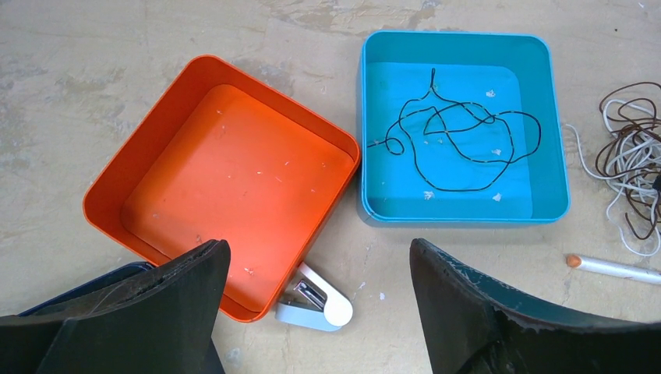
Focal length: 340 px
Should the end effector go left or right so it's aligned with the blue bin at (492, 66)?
right
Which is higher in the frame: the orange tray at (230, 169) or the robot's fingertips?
the orange tray at (230, 169)
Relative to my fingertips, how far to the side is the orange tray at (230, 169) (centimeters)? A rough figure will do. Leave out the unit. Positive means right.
-10
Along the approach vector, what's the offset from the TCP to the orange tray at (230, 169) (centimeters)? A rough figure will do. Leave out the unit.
17
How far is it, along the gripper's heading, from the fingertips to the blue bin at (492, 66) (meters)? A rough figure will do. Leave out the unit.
0.28
